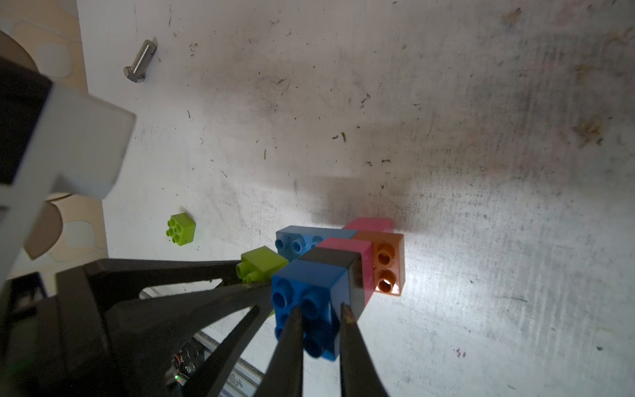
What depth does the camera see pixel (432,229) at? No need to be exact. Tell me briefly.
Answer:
Looks like 7in.
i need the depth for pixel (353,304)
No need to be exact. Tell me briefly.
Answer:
Roughly 4in.
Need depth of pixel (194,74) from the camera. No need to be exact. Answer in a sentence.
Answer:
Pixel (194,74) sits about 11in away.
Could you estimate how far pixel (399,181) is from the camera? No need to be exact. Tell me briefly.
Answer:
Maybe 7in.
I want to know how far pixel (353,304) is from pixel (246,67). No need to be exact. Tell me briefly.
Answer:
Just about 10in.
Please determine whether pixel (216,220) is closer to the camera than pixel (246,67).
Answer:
no
